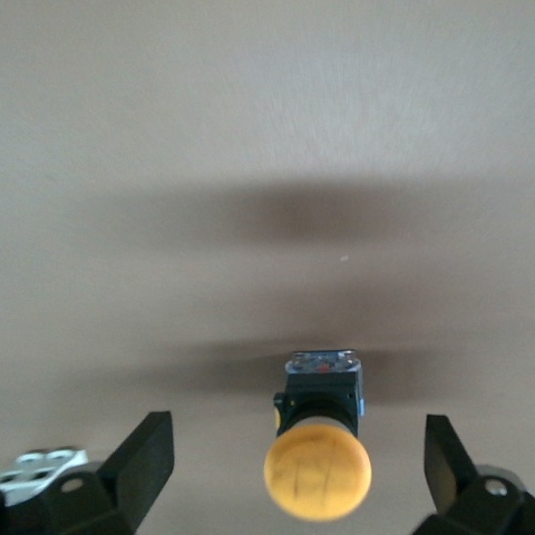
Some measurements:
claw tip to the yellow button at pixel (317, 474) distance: 0.8 in.
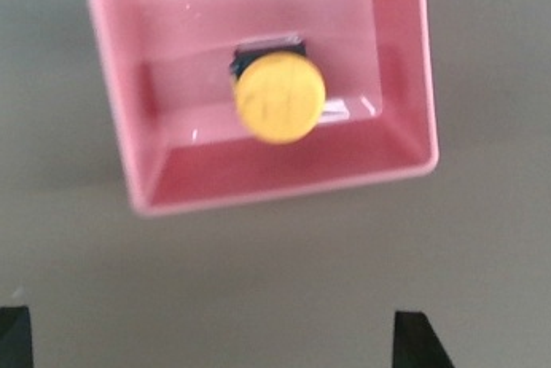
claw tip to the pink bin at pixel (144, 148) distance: 6.1 in.
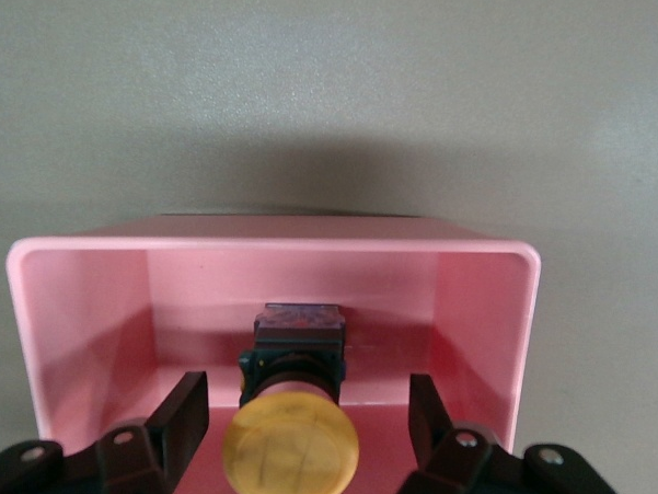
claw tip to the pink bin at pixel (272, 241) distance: 3.1 in.
